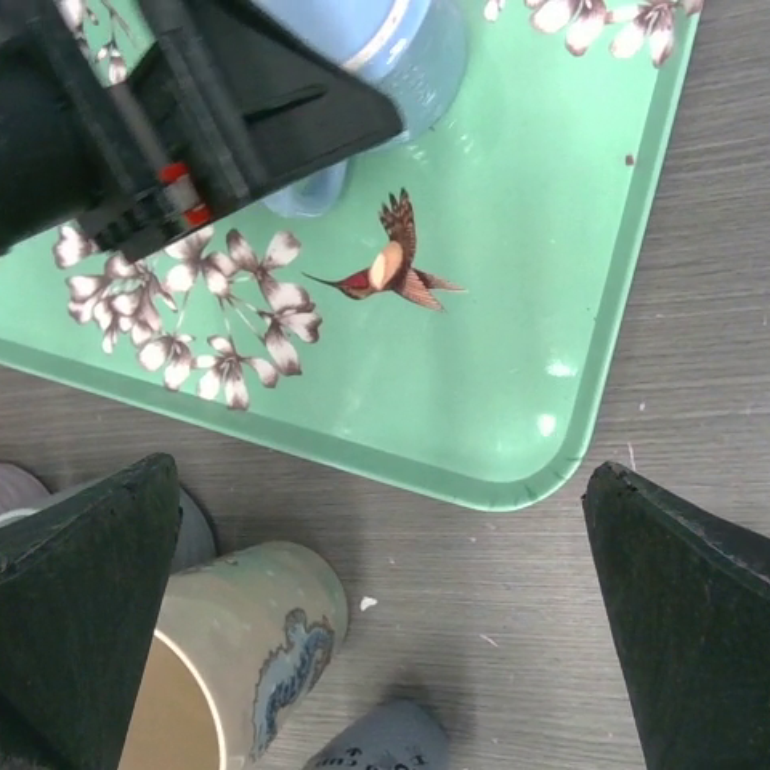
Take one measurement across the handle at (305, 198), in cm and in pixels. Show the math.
Actual size ~ 3.7 cm
Edges: (277, 212), (343, 182)
Size in the image = sqrt((343 - 277)**2 + (212 - 182)**2) = 72 px
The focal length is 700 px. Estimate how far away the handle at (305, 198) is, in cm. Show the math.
Depth = focal length * actual size / size in the image = 700 * 3.7 / 72 = 36.0 cm
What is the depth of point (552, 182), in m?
0.32
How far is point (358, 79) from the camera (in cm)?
24.6
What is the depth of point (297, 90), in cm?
23.1
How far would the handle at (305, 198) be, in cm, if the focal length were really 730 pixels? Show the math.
Depth = focal length * actual size / size in the image = 730 * 3.7 / 72 = 37.5 cm
